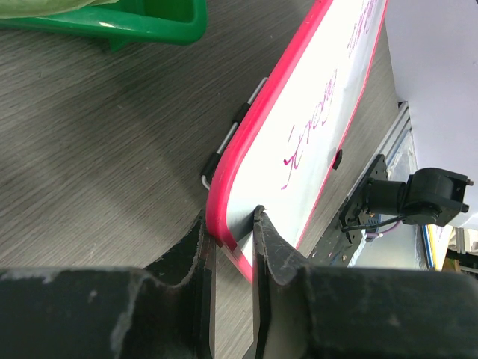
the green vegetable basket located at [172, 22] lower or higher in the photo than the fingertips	Higher
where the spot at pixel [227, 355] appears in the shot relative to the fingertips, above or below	Below
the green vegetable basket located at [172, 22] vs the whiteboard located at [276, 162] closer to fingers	The whiteboard
